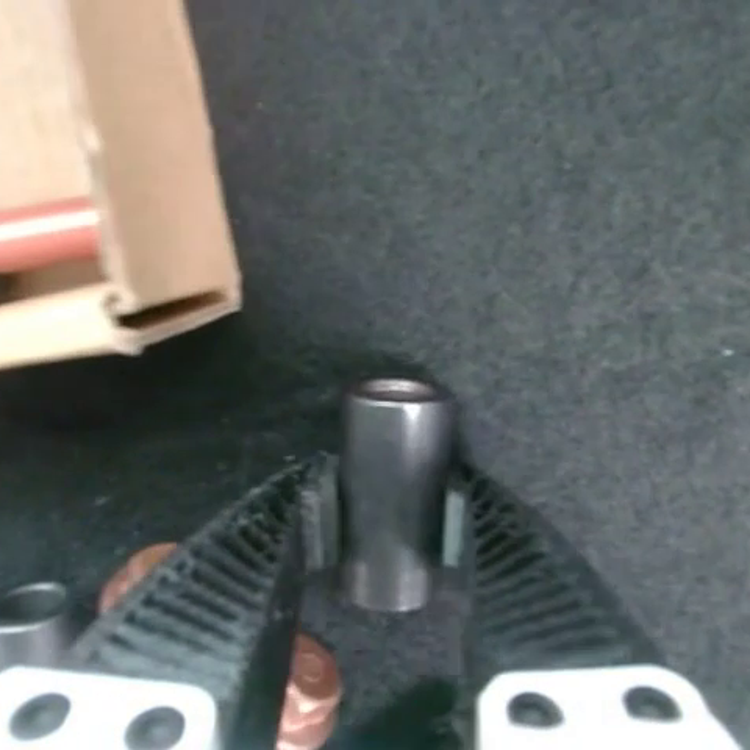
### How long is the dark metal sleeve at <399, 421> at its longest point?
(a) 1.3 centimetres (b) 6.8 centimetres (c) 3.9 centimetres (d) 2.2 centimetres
c

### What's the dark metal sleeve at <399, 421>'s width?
1.8 centimetres

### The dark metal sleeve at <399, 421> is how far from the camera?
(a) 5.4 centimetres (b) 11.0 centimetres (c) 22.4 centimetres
b

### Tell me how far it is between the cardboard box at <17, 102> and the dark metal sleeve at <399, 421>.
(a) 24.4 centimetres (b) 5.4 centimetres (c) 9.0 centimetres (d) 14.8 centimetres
c

